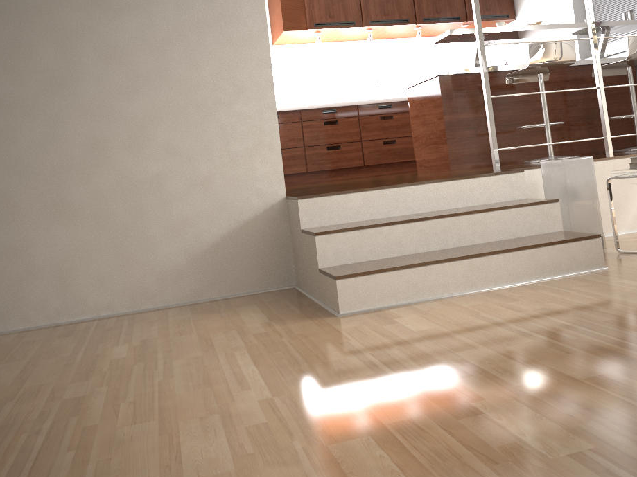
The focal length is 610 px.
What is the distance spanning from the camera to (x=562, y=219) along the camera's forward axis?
3.18 m

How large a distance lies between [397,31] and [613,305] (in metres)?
5.13

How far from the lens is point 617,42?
5458 millimetres

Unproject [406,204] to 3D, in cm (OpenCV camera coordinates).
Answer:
(43, -17, 296)

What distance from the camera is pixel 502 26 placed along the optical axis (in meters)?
4.55

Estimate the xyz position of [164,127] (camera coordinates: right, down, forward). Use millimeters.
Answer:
(-743, -535, 2878)

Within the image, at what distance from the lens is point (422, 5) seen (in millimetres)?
6307

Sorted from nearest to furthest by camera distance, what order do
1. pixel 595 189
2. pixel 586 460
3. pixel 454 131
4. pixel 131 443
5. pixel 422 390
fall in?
pixel 586 460
pixel 131 443
pixel 422 390
pixel 595 189
pixel 454 131

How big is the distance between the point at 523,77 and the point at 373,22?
2198mm

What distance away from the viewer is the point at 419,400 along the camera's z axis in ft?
4.87

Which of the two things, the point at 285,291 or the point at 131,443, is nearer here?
the point at 131,443

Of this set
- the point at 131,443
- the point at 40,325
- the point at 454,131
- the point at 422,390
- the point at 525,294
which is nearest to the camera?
the point at 131,443

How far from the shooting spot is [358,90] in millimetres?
6846

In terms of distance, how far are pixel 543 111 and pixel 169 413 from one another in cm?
373

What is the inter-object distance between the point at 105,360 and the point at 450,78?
136 inches

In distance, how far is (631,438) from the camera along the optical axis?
1.19 meters

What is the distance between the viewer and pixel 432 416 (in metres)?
1.39

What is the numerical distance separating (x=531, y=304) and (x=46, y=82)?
2.28m

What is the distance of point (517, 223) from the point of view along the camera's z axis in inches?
112

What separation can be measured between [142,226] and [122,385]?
117 cm

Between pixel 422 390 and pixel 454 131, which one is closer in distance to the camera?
pixel 422 390

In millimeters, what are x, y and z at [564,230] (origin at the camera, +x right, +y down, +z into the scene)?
(1156, -39, 2892)

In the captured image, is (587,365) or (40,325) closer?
(587,365)
